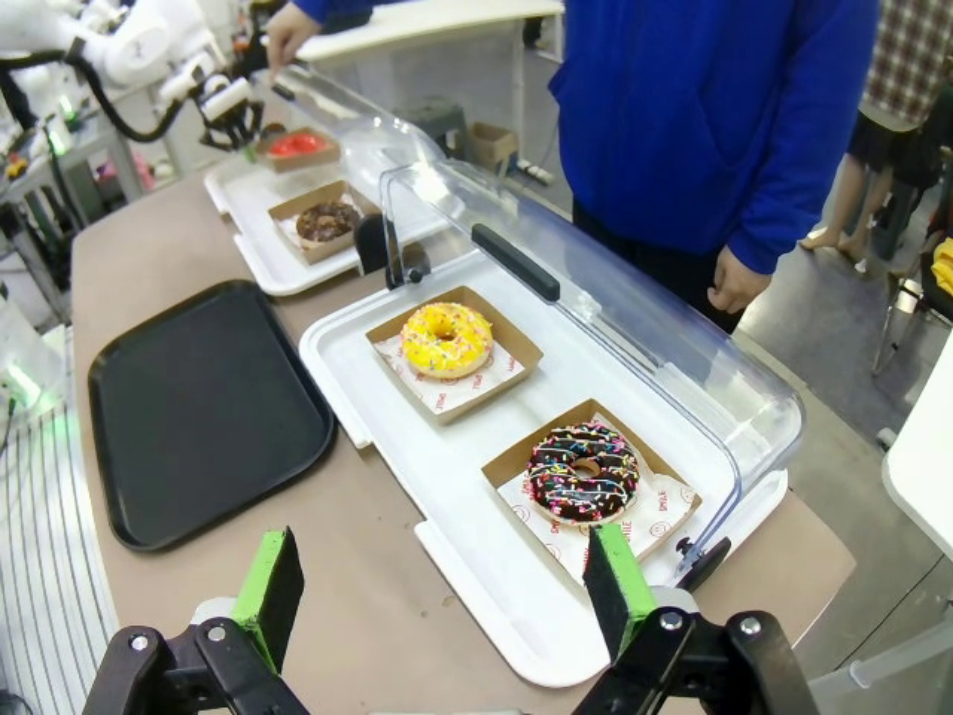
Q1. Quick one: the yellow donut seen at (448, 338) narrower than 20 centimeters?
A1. yes

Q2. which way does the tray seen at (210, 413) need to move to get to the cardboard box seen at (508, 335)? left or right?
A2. right

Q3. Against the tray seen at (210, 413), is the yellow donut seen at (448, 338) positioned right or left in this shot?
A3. right

